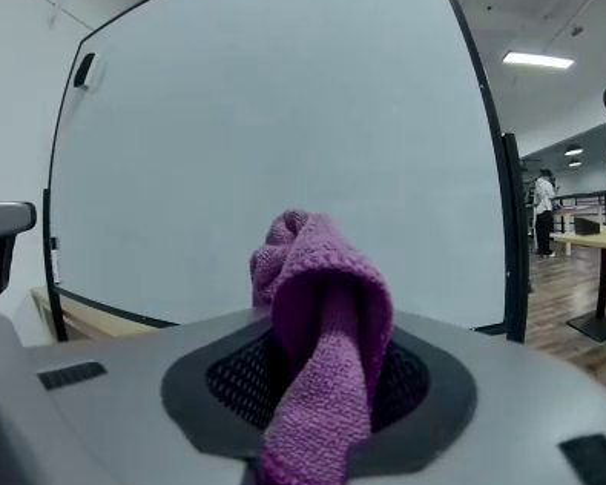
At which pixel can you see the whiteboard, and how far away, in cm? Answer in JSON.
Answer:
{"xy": [287, 131], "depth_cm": 33.8}

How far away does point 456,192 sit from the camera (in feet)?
0.953

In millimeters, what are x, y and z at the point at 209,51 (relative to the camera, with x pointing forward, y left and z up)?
(357, 204, 375)

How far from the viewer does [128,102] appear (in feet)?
1.373

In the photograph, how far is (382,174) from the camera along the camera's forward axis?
0.313 meters

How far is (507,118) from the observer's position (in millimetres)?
2828

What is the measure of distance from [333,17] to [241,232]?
1.388ft

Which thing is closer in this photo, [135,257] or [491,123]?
[491,123]

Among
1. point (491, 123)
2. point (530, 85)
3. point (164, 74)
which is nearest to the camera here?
point (491, 123)

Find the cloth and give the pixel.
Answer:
(324,330)

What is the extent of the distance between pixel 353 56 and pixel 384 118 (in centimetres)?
12.9

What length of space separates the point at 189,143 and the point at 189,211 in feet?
0.411

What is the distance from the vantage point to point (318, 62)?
0.312m

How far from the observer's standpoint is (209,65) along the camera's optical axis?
0.359 metres

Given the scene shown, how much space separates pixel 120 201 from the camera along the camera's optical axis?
1.446 ft

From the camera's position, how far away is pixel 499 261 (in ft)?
0.935

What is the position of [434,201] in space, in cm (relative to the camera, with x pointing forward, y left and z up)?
(30.0, -19.1, 5.4)

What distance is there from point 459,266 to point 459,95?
0.270m

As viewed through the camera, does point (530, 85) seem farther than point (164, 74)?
Yes
